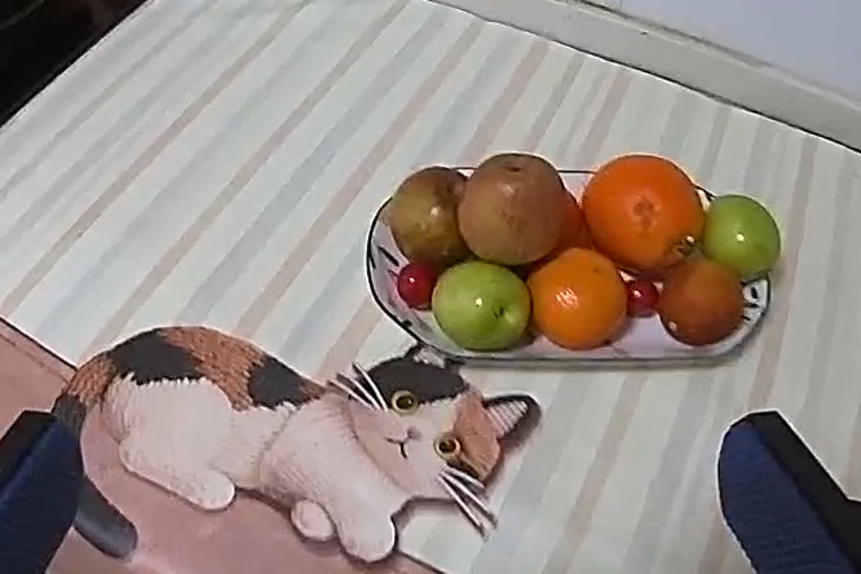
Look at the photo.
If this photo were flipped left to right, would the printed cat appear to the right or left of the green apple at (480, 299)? Right
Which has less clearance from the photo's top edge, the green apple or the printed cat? The green apple
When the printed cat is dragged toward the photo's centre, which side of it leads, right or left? Right
